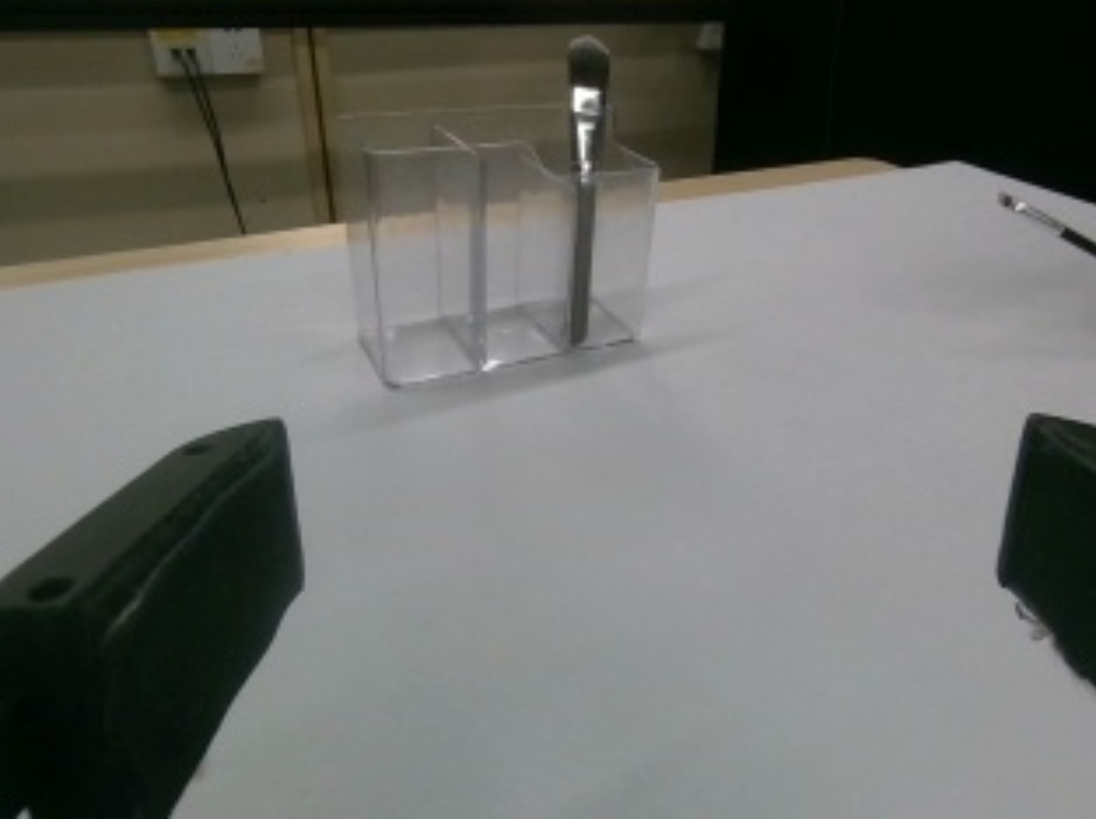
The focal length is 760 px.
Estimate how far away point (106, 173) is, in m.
1.287
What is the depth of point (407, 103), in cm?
152.3
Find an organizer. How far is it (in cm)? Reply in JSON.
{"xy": [453, 194], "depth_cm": 29.0}
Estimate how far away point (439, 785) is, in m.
0.180
